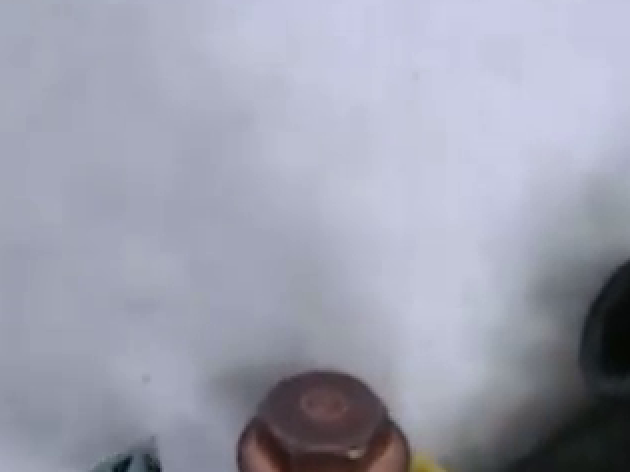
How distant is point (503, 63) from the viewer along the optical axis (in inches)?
3.82

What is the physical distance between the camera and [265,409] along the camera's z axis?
0.102m

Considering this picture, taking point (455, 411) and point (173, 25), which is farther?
point (455, 411)

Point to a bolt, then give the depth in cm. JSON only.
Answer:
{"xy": [323, 445], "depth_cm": 9.7}

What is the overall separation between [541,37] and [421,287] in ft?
0.099

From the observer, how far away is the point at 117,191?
0.332 ft

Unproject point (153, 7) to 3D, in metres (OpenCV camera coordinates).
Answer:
(-0.016, -0.023, 0.093)

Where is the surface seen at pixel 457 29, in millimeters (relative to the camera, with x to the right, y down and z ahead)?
(14, -21, 95)

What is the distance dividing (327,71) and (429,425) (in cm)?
4.8

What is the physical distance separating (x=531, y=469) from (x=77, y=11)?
0.077 m

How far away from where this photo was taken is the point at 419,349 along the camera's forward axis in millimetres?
112

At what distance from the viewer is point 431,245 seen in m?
0.106

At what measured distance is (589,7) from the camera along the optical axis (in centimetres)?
9.5

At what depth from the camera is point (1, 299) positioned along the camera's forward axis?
4.18 inches

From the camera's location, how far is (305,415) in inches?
3.97
